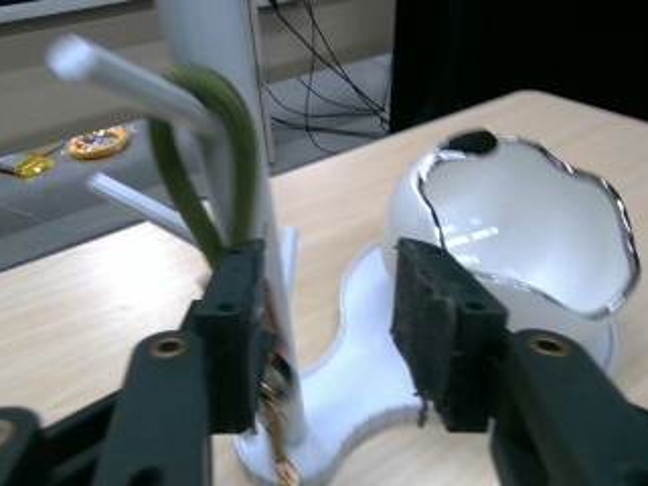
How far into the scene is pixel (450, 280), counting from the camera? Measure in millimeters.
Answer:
It's roughly 83 mm from the lens.
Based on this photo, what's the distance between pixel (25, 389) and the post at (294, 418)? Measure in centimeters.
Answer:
Estimated: 18.6 cm.
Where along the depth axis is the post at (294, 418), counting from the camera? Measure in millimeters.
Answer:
The post at (294, 418) sits about 209 mm away.
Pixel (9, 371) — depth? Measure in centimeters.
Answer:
Somewhere near 27.8 cm.
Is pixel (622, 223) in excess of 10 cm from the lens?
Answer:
Yep.
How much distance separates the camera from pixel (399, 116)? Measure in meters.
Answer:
Its depth is about 1.561 m.
